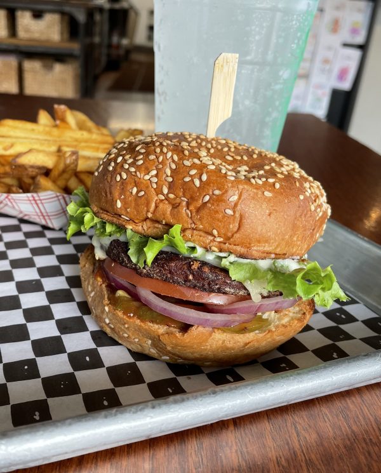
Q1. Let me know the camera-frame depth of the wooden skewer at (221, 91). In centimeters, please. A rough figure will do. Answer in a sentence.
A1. The camera sees the wooden skewer at (221, 91) at a depth of 36 cm.

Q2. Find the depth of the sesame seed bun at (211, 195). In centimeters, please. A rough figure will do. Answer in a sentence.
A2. The estimated depth of the sesame seed bun at (211, 195) from the camera is 32 cm.

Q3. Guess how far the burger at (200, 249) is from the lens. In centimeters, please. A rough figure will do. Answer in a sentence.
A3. From the viewpoint of this photo, the burger at (200, 249) is 32 cm away.

